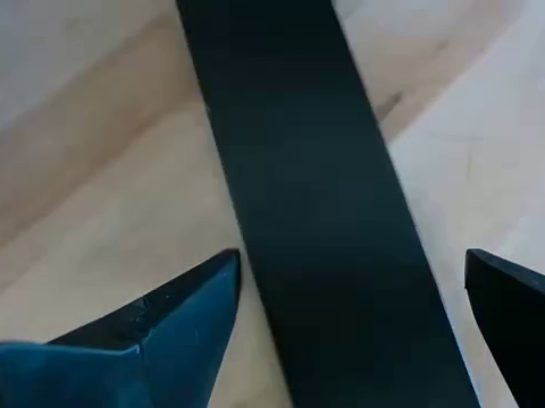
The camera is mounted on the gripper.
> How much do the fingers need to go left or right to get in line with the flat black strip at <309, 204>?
left 14 millimetres
